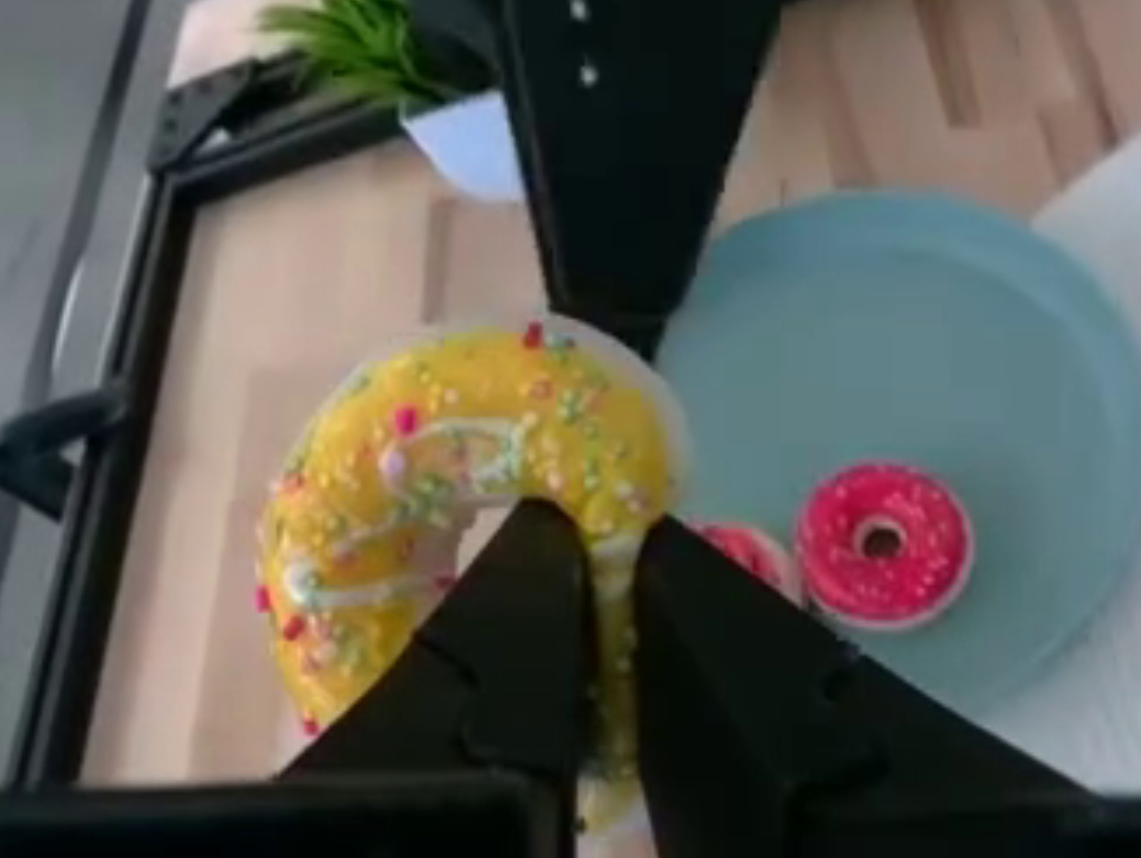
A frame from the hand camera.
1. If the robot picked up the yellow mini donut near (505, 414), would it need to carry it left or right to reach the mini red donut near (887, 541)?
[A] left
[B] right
B
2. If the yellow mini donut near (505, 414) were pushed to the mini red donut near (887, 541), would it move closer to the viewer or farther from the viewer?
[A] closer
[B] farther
B
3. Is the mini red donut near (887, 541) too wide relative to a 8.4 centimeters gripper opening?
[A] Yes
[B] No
B
